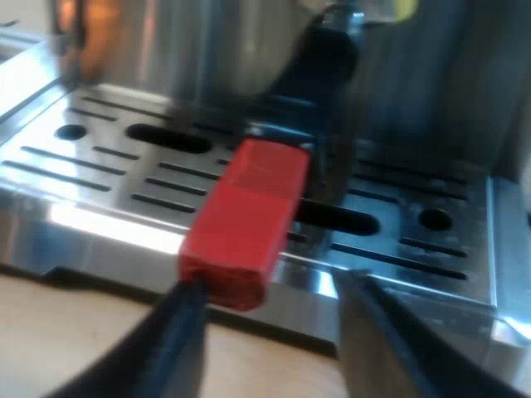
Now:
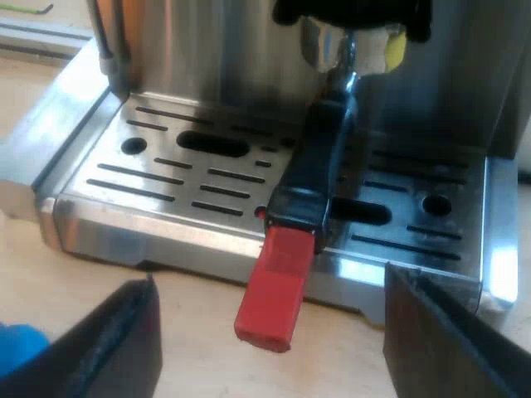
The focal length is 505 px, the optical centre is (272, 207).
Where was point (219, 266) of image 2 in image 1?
[157, 273]
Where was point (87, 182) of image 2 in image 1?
[3, 163]
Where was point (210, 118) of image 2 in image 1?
[172, 114]
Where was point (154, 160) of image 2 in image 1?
[93, 148]
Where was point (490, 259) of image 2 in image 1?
[502, 285]
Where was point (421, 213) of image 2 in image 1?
[416, 226]
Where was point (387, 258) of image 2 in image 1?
[376, 272]
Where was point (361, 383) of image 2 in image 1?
out of view
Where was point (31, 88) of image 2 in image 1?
out of view
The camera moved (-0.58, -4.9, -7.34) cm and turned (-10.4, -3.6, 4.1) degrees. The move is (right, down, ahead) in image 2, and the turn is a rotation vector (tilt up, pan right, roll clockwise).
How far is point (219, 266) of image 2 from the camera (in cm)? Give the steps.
Match in image 1: (157, 273)
Lens distortion: small
Without the rotation = (157, 273) rotated by (10.4, 3.6, -4.1) degrees = (192, 188)
Parallax in y = 188 - 266 = -78 px
Pixels from centre = 188 - 207 = -19 px
Depth = (focal length * move down - pixels from centre * move ahead) / parallax = (505 * (-4.9) - (-19) * (-7.34)) / (-78) = (-2474.5 - 139.46) / (-78) = -2613.96 / (-78) = 33.5 cm
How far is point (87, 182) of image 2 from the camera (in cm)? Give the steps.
Match in image 1: (3, 163)
Lens distortion: small
Without the rotation = (3, 163) rotated by (10.4, 3.6, -4.1) degrees = (30, 90)
Parallax in y = 90 - 182 = -92 px
Pixels from centre = 90 - 207 = -117 px
Depth = (focal length * move down - pixels from centre * move ahead) / parallax = (505 * (-4.9) - (-117) * (-7.34)) / (-92) = (-2474.5 - 858.78) / (-92) = -3333.28 / (-92) = 36.2 cm
